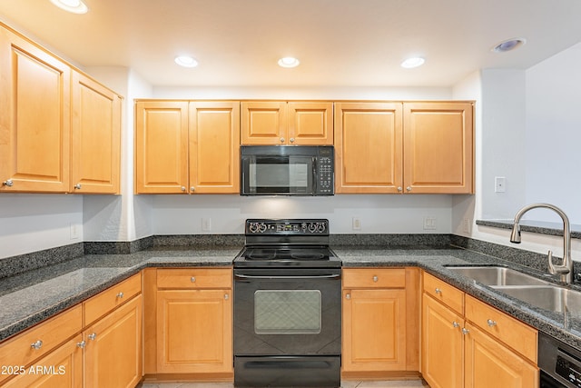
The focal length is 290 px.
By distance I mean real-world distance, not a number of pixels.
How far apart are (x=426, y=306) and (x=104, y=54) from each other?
2.82m

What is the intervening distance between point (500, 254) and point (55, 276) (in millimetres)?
2833

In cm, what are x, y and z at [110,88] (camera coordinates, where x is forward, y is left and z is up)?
(218, 138, 80)

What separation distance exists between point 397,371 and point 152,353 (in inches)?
68.3

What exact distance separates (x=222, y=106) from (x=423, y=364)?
94.4 inches

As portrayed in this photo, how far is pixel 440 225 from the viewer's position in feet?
8.64

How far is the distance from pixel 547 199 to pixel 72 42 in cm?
404

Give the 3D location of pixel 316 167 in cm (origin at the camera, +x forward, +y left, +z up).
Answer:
(227, -21, 21)

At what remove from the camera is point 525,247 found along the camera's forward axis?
1.83m

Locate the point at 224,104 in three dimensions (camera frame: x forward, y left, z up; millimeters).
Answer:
(2285, 527, 720)

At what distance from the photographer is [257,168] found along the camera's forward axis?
226 centimetres

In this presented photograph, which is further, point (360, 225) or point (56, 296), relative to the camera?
point (360, 225)

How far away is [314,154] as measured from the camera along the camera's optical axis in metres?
2.27

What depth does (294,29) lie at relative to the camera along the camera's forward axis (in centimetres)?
169

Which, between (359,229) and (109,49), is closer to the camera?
(109,49)

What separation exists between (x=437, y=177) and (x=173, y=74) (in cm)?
230

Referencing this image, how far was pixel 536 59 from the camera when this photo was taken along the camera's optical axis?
2070mm

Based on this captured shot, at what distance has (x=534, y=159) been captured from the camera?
8.77 feet

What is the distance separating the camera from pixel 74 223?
6.94 feet

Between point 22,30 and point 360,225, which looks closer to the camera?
point 22,30

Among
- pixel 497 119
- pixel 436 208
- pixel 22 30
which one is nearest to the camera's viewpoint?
pixel 22 30

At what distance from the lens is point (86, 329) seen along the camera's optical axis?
1.38 meters

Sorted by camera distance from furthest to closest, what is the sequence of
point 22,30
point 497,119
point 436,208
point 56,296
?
point 436,208
point 497,119
point 22,30
point 56,296
